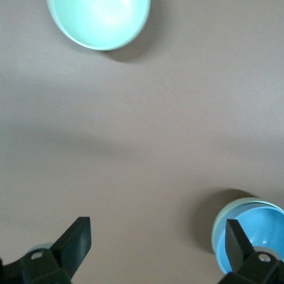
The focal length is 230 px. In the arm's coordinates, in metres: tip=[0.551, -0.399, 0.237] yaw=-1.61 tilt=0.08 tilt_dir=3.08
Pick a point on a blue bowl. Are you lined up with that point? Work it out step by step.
Blue bowl: pixel (267, 230)
Spot straight below the gripper: (167, 156)
Offset right in the picture ≈ 0.173 m
Offset up in the picture ≈ -0.130 m
Picture right, in the arm's axes = (cos(yaw), sin(yaw)) = (cos(-1.61), sin(-1.61)) = (-0.039, -0.999)
Picture up, in the arm's axes = (-sin(yaw), cos(yaw)) = (0.999, -0.039)
Move = offset right · picture right + offset up · picture up = 0.173 · (-0.039, -0.999) + (-0.130) · (0.999, -0.039) = (-0.137, -0.168) m
Target = tip + move = (0.551, -0.399) + (-0.137, -0.168) = (0.414, -0.567) m
Length of the move = √((-0.137)² + (-0.168)²) = 0.217 m
Lined up (within 0.02 m)? 0.217 ≥ 0.02, so no
